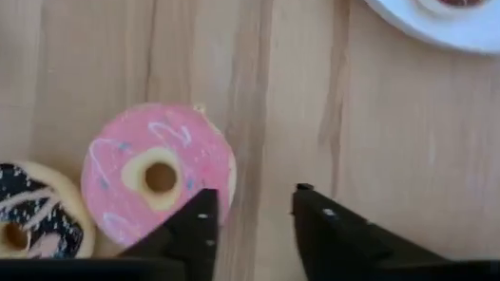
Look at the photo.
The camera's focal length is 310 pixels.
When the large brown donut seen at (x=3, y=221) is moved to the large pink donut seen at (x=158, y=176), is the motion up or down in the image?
Up
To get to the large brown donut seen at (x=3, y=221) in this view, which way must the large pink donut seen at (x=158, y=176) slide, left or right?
Left
